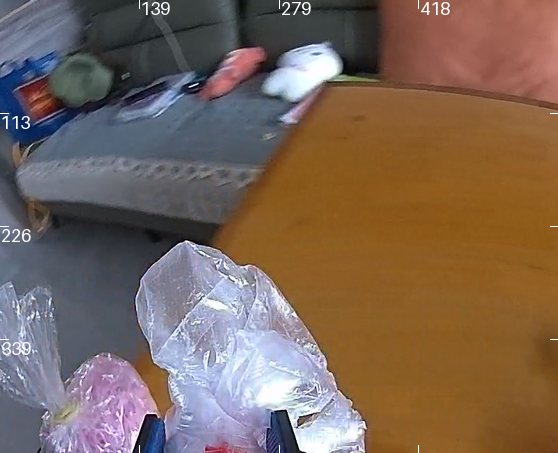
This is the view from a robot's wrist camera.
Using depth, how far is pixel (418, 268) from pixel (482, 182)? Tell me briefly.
Just about 12.3 centimetres.

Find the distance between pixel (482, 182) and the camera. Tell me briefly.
Maybe 35.9 centimetres.

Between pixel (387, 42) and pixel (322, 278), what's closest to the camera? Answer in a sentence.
Pixel (322, 278) is nearer the lens.

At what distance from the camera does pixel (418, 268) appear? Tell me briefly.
About 30.6 centimetres.

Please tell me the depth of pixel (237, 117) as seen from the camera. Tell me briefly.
Depth: 112.2 centimetres.

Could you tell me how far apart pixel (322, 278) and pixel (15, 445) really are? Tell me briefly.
126.6 centimetres or so.

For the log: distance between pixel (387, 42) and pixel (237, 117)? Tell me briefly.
Approximately 45.1 centimetres.

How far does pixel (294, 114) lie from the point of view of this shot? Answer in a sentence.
It's about 103.6 centimetres away.

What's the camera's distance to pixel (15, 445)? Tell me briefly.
Close to 101.5 centimetres.

